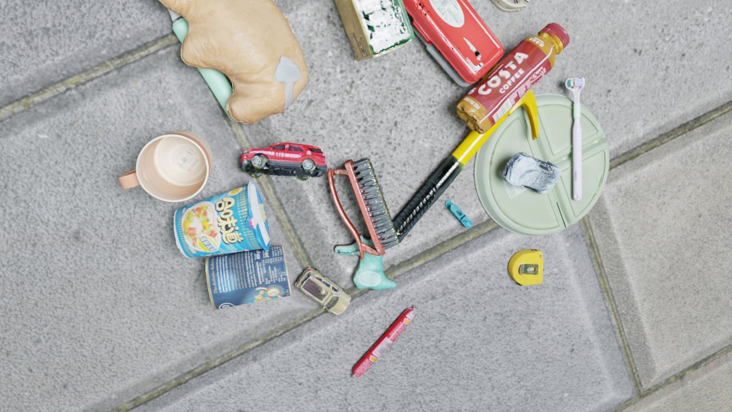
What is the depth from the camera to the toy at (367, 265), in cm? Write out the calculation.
Edge pixels: (360, 235), (392, 288)
Actual size across the view: about 9.4 cm
Size in the image = sqrt((392 - 360)^2 + (288 - 235)^2) = 62 px
Focal length: about 520 px
Distance from the camera = focal length * actual size / size in the image = 520 * 9.4 / 62 = 78.8 cm
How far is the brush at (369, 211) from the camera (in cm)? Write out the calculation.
Edge pixels: (345, 161), (381, 255)
Actual size across the view: about 14.5 cm
Size in the image = sqrt((381 - 345)^2 + (255 - 161)^2) = 101 px
Distance from the camera = focal length * actual size / size in the image = 520 * 14.5 / 101 = 74.7 cm
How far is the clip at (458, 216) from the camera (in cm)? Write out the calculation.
Edge pixels: (446, 200), (471, 227)
Actual size across the view: about 5.7 cm
Size in the image = sqrt((471 - 446)^2 + (227 - 200)^2) = 37 px
Distance from the camera = focal length * actual size / size in the image = 520 * 5.7 / 37 = 80.1 cm
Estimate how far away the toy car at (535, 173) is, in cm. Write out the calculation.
Edge pixels: (506, 164), (556, 183)
Actual size across the view: about 7.9 cm
Size in the image = sqrt((556 - 506)^2 + (183 - 164)^2) = 53 px
Distance from the camera = focal length * actual size / size in the image = 520 * 7.9 / 53 = 77.5 cm
